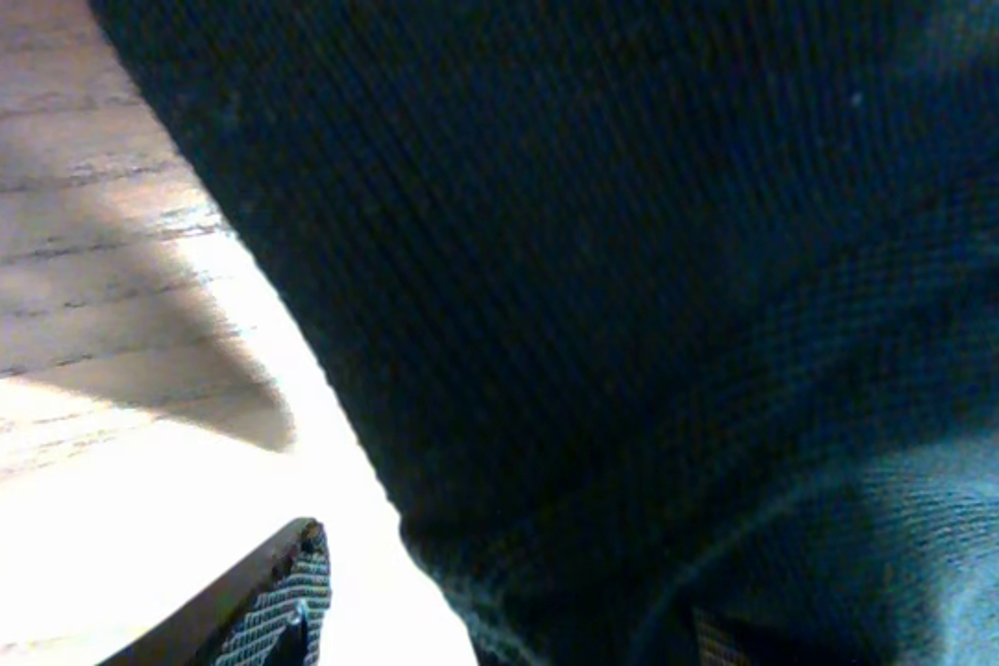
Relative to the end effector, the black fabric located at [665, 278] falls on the right.
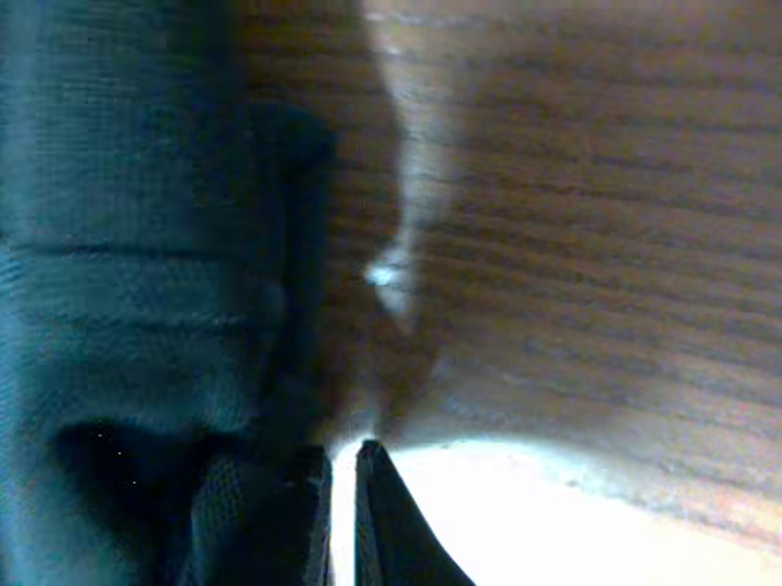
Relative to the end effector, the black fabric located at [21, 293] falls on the left.
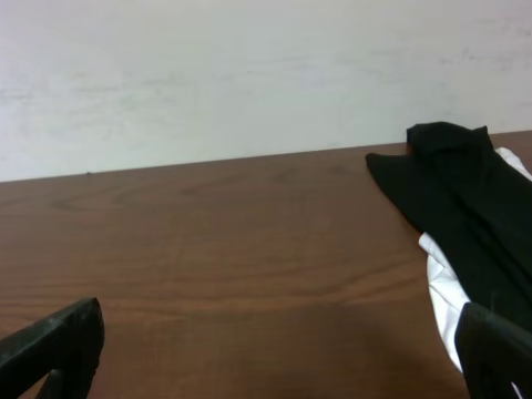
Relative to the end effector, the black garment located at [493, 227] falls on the right.
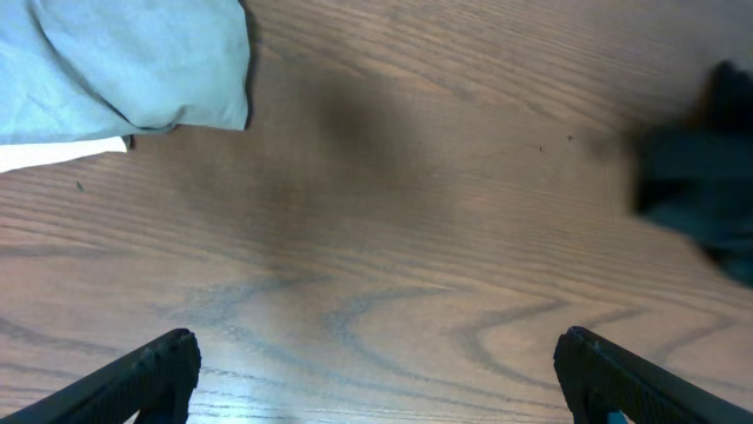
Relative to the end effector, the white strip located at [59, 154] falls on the left.
